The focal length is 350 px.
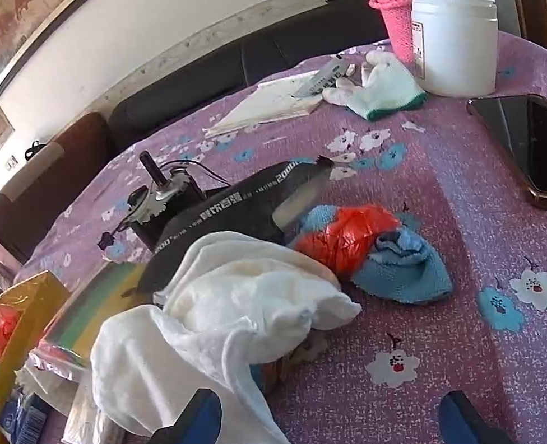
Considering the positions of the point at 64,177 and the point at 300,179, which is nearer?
the point at 300,179

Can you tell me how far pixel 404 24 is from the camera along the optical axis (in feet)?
1.319

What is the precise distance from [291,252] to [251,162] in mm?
207

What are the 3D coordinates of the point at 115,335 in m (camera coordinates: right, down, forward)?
(-0.074, 0.047, 0.139)

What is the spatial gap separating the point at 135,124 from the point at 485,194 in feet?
5.806

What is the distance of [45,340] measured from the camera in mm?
178

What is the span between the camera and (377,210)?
150 millimetres

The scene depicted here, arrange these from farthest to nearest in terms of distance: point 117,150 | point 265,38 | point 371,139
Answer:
point 117,150
point 265,38
point 371,139

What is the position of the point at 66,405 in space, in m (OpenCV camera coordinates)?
(-0.143, 0.107, 0.173)

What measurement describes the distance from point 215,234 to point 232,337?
73 mm

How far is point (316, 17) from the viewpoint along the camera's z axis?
4.343 ft

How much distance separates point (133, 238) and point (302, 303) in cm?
27.1

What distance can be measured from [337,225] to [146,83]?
6.352 feet

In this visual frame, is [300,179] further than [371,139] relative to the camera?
No

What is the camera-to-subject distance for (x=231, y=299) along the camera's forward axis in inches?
4.81

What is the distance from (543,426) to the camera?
0.076 meters

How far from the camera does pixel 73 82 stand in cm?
175.5

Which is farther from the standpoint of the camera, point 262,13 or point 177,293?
point 262,13

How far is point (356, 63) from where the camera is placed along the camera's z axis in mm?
496

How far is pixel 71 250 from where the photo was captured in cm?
41.8

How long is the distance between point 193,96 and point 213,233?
1550 millimetres

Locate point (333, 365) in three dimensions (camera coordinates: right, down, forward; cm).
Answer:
(2.5, 6.2, 13.8)

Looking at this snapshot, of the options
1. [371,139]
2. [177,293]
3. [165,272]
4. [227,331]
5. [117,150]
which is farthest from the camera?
[117,150]
